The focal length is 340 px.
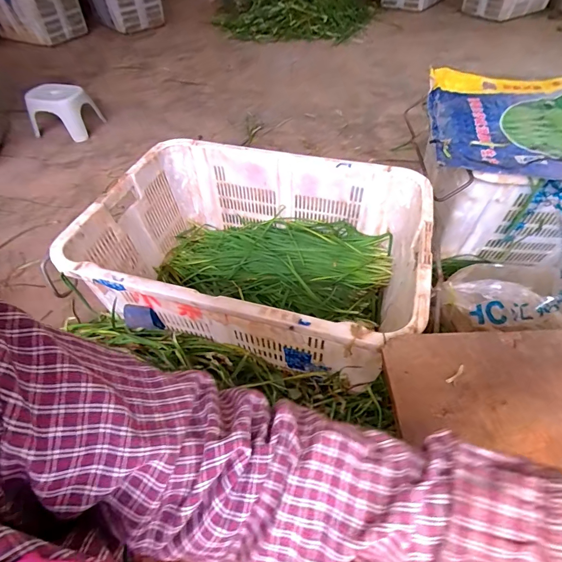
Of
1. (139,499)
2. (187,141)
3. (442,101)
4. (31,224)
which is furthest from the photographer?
(31,224)

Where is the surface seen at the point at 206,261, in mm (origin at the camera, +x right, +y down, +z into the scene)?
(-198, -51, 902)

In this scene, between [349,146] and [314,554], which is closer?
[314,554]

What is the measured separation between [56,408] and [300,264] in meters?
0.699

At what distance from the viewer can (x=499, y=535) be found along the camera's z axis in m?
0.183

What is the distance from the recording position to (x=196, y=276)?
2.891ft

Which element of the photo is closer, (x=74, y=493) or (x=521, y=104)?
(x=74, y=493)

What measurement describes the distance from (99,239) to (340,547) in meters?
0.713

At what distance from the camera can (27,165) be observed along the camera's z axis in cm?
139.4

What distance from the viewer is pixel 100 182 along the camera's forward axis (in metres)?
1.313

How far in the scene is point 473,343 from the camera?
0.459m

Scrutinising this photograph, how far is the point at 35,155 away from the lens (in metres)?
1.409

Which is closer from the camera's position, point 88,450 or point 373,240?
point 88,450

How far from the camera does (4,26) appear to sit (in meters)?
2.007

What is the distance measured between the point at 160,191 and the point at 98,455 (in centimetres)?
80.2

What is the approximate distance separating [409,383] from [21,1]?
2.645 metres

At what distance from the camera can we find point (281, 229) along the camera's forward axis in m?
0.947

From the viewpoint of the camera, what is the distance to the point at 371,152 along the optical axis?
5.023 ft

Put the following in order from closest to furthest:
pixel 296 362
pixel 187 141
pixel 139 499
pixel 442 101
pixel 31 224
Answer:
pixel 139 499, pixel 296 362, pixel 187 141, pixel 442 101, pixel 31 224

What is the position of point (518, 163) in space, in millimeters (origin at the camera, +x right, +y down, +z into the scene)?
(532, -263, 760)

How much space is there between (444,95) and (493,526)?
1108 millimetres

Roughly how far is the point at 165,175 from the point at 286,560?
0.880 metres

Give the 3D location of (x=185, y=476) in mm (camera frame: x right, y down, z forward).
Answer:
(-64, 132, 229)
